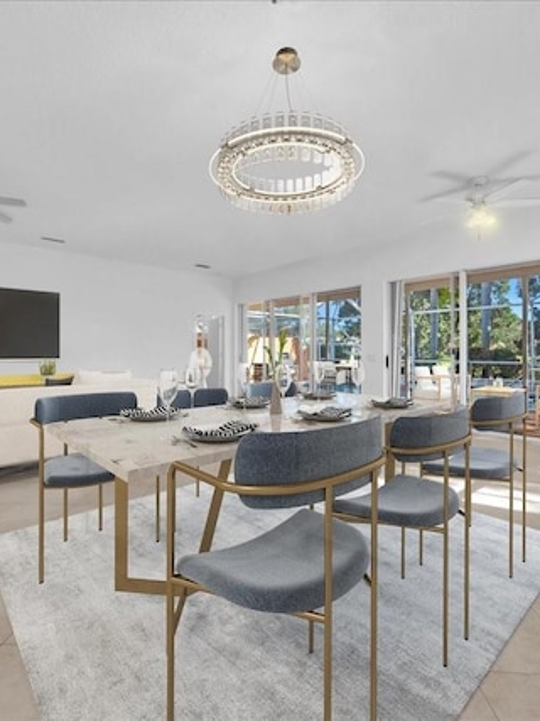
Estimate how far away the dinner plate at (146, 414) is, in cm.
186.3
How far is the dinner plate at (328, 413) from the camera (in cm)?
187.4
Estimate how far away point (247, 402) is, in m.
2.27
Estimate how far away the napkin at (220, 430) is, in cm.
145.3
